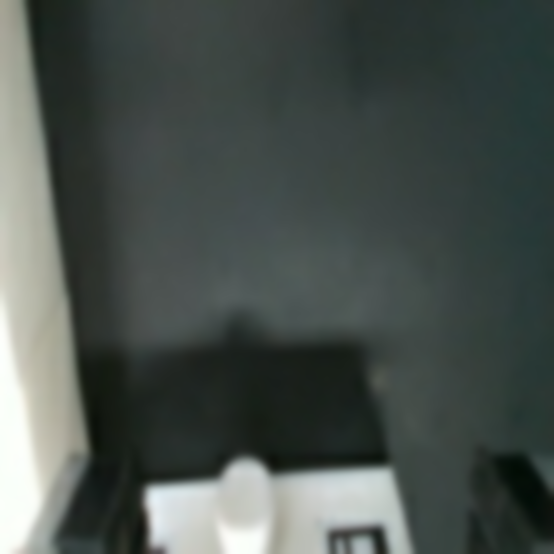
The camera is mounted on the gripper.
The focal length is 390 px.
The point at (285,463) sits 15.1 cm from the camera.
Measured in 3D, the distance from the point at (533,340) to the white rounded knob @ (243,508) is 10.9 cm.
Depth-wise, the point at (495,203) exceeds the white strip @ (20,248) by 2.3 cm.
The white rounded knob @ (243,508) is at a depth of 12.1 cm.
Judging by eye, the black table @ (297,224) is 12.6 cm from the camera.
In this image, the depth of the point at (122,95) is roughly 11.2 cm.
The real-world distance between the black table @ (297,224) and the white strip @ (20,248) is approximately 7.8 cm.
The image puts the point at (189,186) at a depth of 12.0 cm.
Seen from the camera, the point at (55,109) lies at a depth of 11.2 cm.
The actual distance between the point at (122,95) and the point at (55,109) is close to 1.9 cm.
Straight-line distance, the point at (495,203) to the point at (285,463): 9.0 cm.
